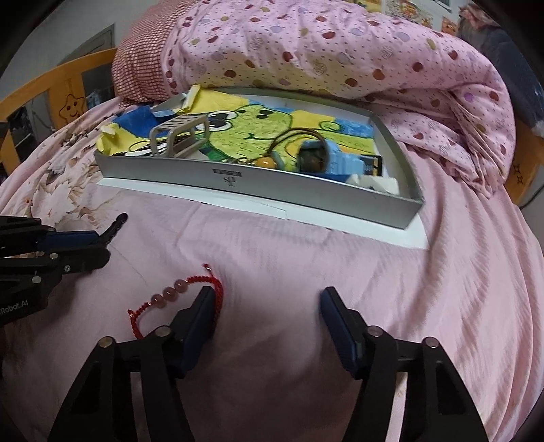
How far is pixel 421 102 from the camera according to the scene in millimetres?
240

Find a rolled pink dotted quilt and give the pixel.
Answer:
[340, 43]

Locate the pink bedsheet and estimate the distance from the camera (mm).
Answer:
(306, 258), 133 mm

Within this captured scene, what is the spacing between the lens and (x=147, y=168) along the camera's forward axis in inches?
6.50

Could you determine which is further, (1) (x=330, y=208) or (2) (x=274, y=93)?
(2) (x=274, y=93)

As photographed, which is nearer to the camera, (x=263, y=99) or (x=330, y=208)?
(x=330, y=208)

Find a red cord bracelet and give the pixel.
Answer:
(176, 299)

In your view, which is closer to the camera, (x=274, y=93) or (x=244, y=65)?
(x=244, y=65)

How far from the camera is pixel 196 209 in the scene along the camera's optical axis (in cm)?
15.8

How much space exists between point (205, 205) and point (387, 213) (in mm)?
146

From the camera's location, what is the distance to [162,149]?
0.646ft

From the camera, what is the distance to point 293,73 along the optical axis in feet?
0.800

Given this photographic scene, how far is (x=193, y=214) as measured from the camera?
154mm

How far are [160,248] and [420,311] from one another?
180 mm

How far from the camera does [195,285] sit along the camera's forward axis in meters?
0.116

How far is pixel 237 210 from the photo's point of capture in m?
0.160

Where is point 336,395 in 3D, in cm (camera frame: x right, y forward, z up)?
(3.4, 7.8, -7.9)

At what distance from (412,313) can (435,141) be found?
0.306 metres

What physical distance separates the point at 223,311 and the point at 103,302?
0.082m

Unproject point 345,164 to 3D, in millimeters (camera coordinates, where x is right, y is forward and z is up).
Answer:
(56, 138, 53)
